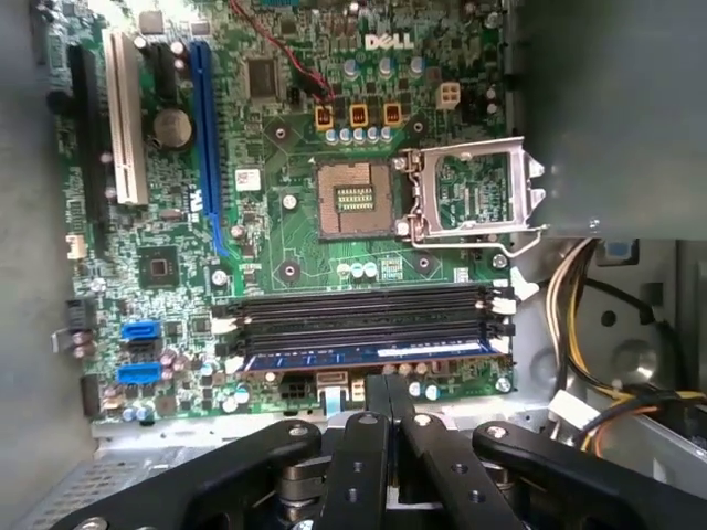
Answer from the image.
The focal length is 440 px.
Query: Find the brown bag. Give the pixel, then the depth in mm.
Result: No brown bag visible
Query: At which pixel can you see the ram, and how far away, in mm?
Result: (363, 357), 230mm
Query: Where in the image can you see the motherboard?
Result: (331, 144)
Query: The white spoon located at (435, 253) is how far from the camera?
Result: Not in frame
